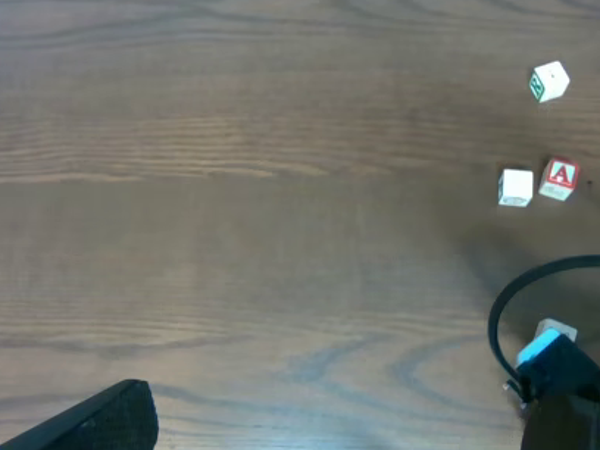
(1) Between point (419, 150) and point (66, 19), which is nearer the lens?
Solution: point (419, 150)
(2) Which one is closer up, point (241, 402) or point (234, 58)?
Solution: point (241, 402)
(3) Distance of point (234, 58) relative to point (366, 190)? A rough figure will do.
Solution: around 25 centimeters
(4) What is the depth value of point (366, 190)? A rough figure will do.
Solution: around 53 centimeters
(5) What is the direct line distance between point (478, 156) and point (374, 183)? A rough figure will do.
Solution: around 12 centimeters
